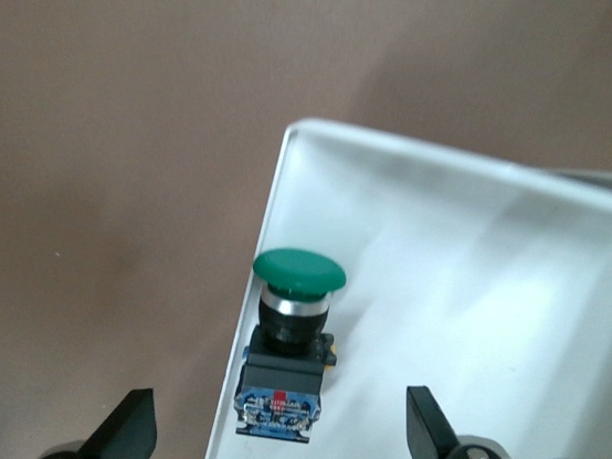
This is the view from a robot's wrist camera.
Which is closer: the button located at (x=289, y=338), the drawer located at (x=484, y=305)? The button.
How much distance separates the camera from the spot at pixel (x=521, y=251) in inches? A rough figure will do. 8 inches.
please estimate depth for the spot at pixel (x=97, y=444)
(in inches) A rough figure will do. 4 inches.
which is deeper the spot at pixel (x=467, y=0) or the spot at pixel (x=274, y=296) The spot at pixel (x=467, y=0).
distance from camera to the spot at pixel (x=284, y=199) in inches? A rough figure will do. 8 inches.
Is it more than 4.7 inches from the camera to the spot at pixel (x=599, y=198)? Yes.
